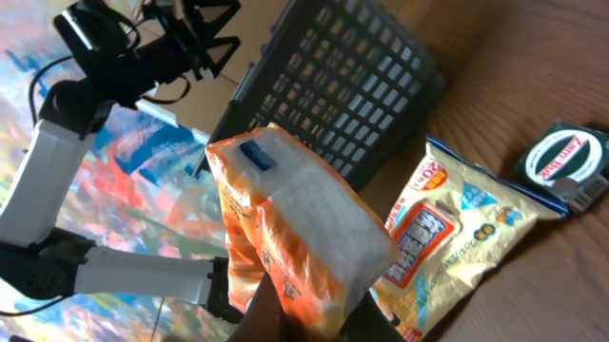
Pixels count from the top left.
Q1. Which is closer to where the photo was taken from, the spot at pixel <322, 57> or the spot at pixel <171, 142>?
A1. spot at pixel <322, 57>

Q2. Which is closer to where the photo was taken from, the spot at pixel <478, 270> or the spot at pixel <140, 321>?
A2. spot at pixel <478, 270>

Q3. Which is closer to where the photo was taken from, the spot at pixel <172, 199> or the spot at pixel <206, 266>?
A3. spot at pixel <206, 266>

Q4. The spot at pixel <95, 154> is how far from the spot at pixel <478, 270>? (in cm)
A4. 111.0

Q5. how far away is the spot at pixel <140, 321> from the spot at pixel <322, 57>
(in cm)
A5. 151.5

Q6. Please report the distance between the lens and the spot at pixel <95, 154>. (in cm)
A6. 100.2

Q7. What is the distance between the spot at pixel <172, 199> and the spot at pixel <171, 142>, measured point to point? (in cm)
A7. 22.6

